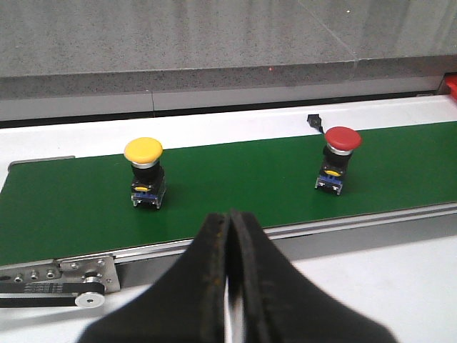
[request] Reading the photo left to right like a line of English text, do you come to the yellow button seen at (143, 150) after or before the photo's centre?
[reply] before
[request] If someone said the yellow button seen at (143, 150) is to the right of the red button seen at (343, 138) in this photo, would they be right?
[reply] no
